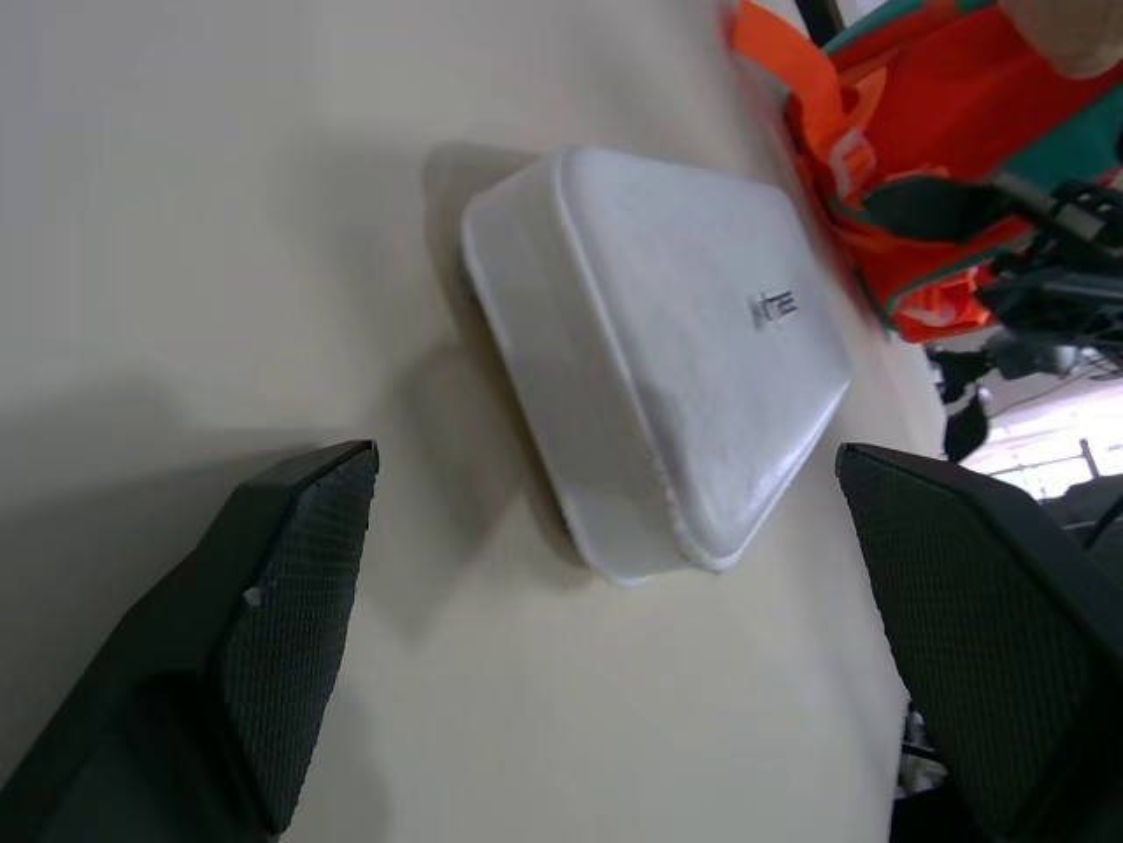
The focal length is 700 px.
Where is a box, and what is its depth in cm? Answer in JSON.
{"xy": [667, 332], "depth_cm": 12.2}
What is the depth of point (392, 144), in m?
0.13
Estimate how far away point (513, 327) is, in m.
0.12
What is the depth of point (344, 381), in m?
0.11
